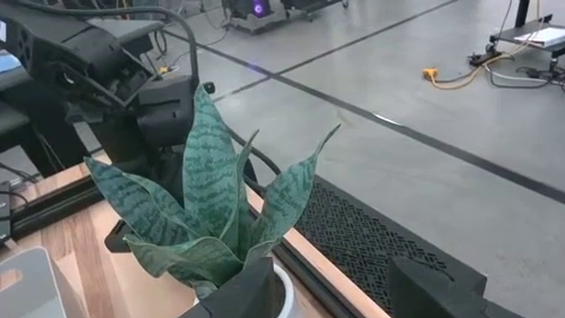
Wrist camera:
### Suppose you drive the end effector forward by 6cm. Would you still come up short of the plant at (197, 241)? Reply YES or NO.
YES.

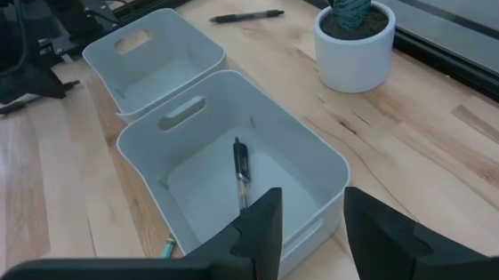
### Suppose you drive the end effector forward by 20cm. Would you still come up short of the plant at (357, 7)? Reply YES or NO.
YES.

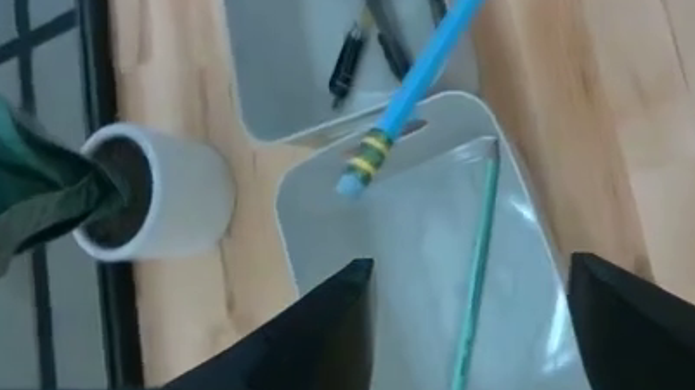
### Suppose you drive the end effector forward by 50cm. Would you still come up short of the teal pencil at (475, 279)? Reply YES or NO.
NO.

